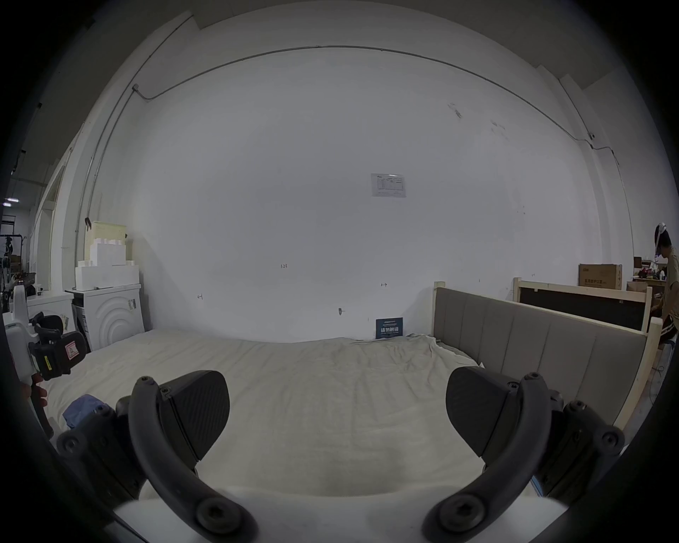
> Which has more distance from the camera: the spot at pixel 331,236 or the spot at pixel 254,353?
the spot at pixel 331,236
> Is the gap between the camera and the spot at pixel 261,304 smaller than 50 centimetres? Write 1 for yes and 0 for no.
0
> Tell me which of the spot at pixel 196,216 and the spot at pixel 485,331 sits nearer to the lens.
the spot at pixel 485,331
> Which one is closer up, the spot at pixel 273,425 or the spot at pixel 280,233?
the spot at pixel 273,425
